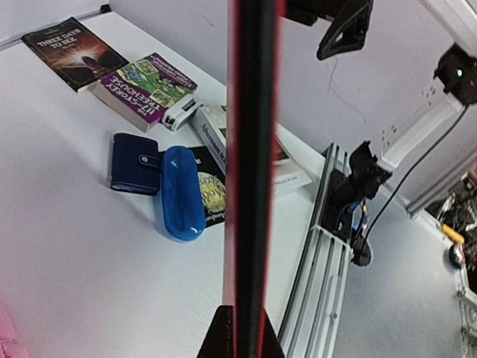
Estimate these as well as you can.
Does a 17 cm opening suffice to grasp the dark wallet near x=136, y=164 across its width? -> yes
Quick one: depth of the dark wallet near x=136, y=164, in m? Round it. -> 0.49
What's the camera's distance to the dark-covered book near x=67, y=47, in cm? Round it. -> 59
